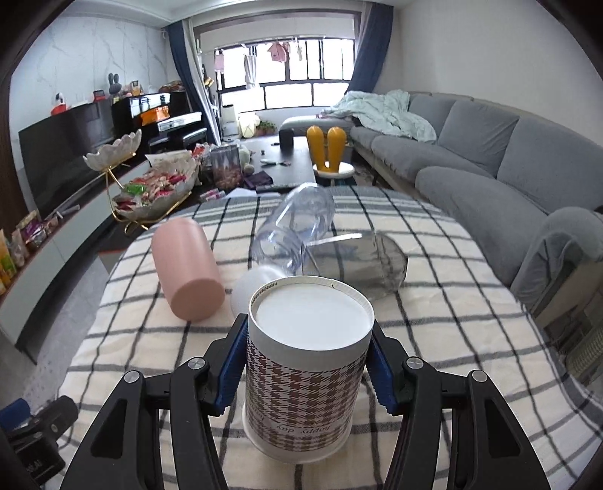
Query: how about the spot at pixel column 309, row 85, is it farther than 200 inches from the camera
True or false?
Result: false
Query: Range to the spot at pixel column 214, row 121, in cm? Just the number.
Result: 274.2
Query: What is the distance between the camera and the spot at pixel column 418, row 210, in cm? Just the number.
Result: 38.4
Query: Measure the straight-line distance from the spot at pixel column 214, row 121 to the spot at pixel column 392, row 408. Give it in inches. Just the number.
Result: 142.7
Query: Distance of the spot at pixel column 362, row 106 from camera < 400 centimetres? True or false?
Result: true
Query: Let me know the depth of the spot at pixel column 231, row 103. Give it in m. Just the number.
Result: 3.707
